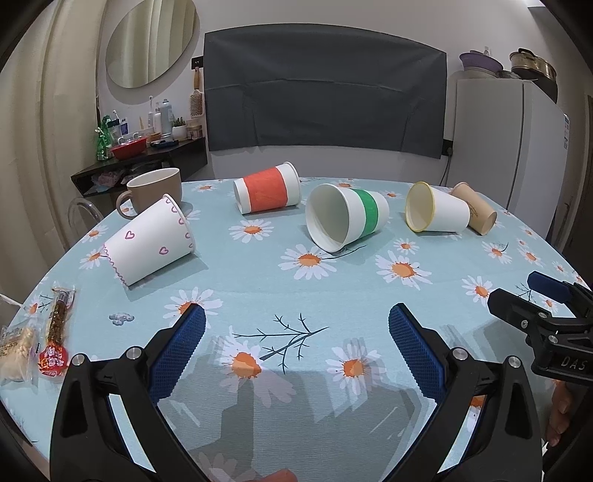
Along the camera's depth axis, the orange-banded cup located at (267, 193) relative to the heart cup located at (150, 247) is farther.
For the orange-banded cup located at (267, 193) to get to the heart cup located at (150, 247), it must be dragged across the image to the left.
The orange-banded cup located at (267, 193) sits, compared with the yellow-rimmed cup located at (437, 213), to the left in the photo.
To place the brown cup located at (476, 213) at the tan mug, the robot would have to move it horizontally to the left in the image.
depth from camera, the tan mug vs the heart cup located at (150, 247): farther
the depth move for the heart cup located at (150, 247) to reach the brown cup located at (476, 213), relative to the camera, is farther
